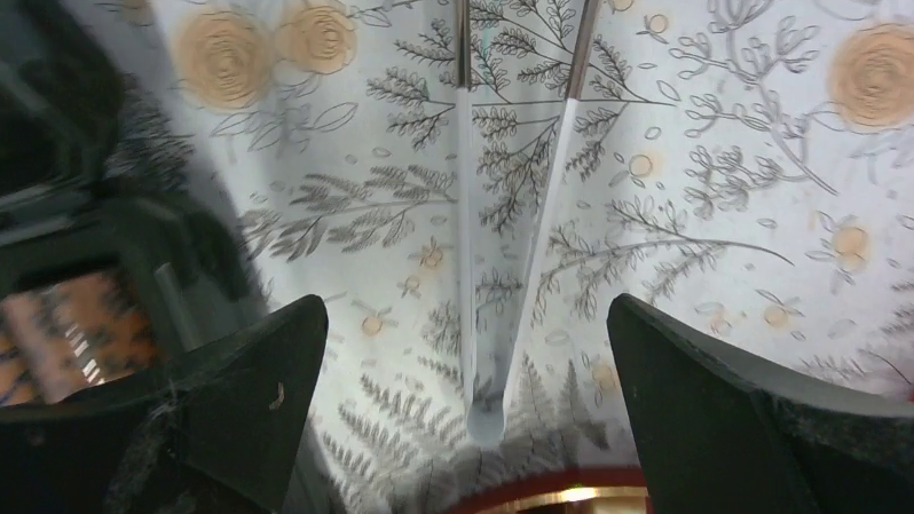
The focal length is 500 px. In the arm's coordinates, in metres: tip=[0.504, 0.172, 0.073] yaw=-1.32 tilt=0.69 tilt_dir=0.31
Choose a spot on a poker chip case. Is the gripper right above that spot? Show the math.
Poker chip case: at (117, 239)
Spot straight below the gripper: (477, 258)
Error right in the picture ≈ -0.117 m
Error up in the picture ≈ 0.018 m
Picture right, in the arm's axes = (cos(yaw), sin(yaw)) = (cos(-1.32), sin(-1.32)) = (0.248, -0.969)
Picture up, in the arm's axes = (-sin(yaw), cos(yaw)) = (0.969, 0.248)
Move = error right × picture right + error up × picture up = -0.117 × (0.248, -0.969) + 0.018 × (0.969, 0.248) = (-0.012, 0.118) m
New position = tip + move = (0.504, 0.172) + (-0.012, 0.118) = (0.492, 0.290) m
Length of the move = √((-0.012)² + 0.118²) = 0.119 m
Lined up (within 0.02 m)? 0.119 ≥ 0.02, so no
